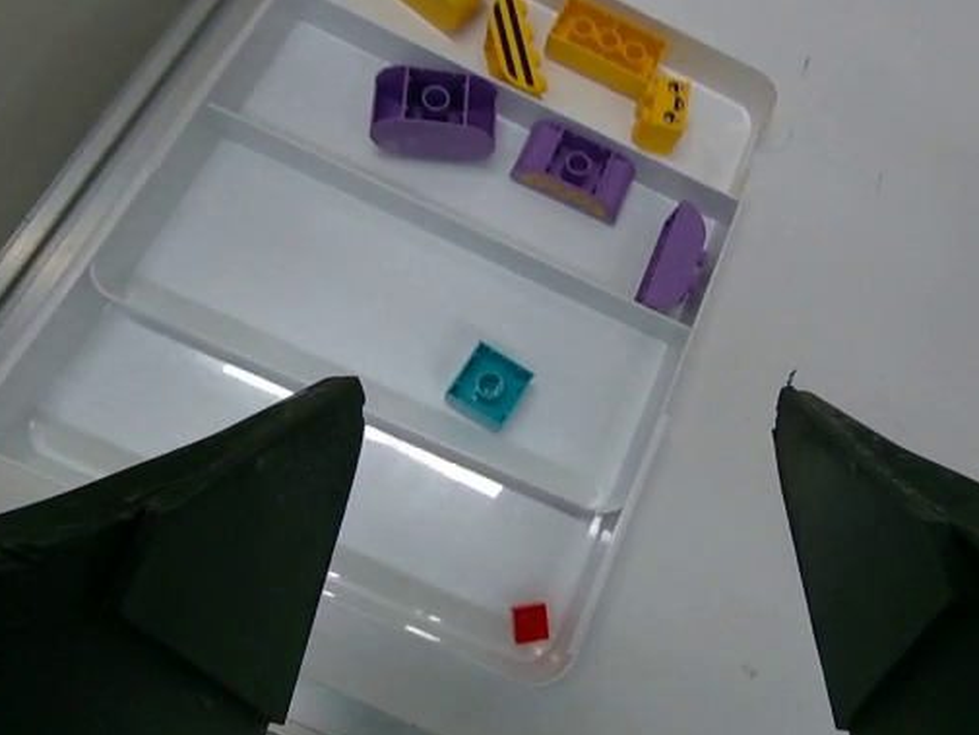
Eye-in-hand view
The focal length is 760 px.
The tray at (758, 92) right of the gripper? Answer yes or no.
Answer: yes
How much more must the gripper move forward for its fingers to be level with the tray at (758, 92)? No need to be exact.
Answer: approximately 30 centimetres
